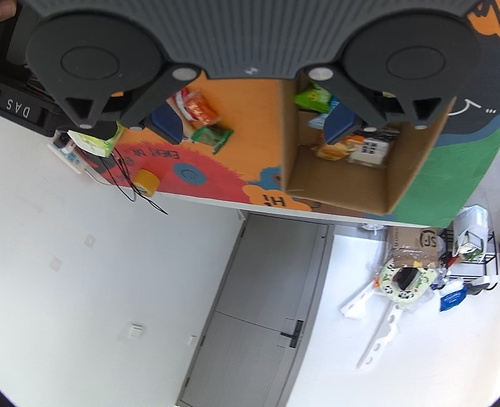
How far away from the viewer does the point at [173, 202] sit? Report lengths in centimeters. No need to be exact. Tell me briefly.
Around 133 cm.

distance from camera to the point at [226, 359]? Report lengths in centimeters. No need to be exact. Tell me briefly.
That's 157 cm.

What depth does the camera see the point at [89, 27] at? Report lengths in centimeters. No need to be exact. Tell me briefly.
Close to 3 cm.

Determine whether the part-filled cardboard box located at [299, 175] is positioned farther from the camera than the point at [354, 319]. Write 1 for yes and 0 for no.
0

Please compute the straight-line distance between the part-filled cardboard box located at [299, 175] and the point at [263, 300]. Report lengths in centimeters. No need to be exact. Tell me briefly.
It's about 171 cm.

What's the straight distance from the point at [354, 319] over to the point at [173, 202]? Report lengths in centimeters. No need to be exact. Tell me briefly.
I'd say 155 cm.

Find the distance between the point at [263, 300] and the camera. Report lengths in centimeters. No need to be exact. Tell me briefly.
Approximately 179 cm.

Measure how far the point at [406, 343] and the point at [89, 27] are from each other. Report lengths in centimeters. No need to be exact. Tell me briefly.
Looks like 205 cm.

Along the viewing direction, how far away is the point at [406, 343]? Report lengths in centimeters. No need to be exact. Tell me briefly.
Estimated at 122 cm.

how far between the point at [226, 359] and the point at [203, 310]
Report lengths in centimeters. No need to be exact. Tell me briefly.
Estimated: 47 cm.

